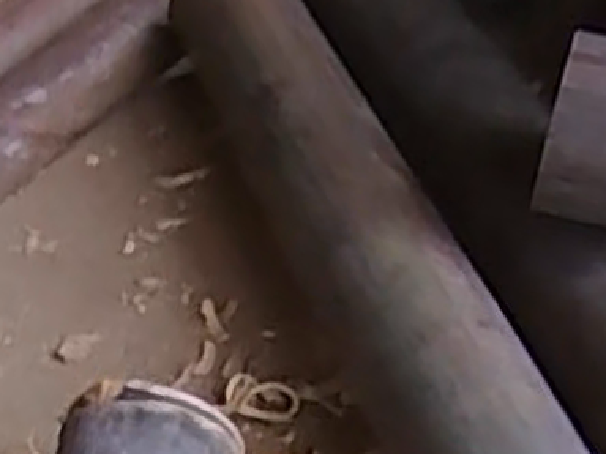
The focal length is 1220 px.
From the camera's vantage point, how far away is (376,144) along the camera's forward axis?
61.8cm

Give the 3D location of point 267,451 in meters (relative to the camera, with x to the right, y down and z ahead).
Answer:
(-0.017, 0.107, 0.578)

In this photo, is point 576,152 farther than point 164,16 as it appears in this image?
No

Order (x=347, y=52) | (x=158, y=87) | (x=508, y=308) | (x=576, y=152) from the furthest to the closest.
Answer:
(x=158, y=87)
(x=347, y=52)
(x=508, y=308)
(x=576, y=152)

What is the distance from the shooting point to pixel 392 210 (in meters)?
0.58

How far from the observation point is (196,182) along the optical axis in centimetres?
71.3

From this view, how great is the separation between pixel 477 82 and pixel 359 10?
110 mm

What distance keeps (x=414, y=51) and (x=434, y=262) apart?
16.5cm

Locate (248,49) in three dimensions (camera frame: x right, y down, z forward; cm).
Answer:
(-3.1, -10.1, 70.2)

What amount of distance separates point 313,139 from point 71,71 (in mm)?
200

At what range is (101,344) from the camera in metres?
0.64

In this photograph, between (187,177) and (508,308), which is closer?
(508,308)

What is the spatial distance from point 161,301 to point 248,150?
9.5cm

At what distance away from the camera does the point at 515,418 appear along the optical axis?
480 mm

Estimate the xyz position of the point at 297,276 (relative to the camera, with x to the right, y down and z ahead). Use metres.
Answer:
(-0.003, 0.025, 0.613)

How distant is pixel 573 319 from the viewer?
0.53 m

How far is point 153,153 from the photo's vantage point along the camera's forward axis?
742 mm

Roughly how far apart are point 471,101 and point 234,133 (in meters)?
0.14

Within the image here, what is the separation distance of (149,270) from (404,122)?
163mm

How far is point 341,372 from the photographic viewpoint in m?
0.59

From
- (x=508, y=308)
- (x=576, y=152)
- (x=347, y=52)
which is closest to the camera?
(x=576, y=152)

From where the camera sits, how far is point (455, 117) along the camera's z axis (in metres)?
0.63

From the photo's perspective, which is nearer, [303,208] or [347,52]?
[303,208]
